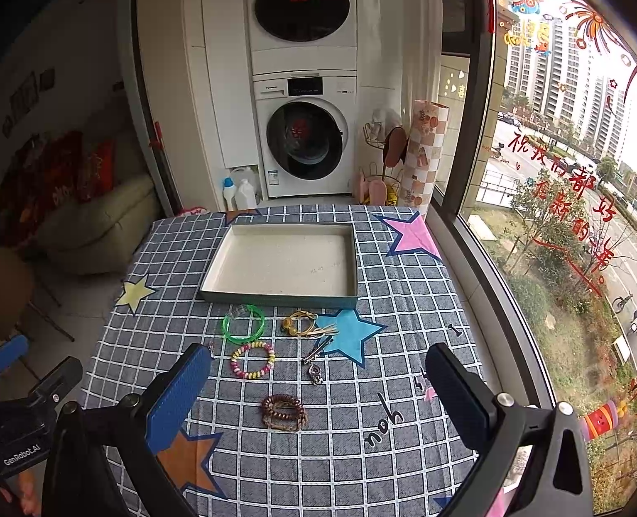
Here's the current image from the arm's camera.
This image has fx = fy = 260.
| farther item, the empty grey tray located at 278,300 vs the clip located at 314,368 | The empty grey tray. |
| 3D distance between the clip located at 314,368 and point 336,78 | 57.3 in. |
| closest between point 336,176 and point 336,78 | Point 336,78. |
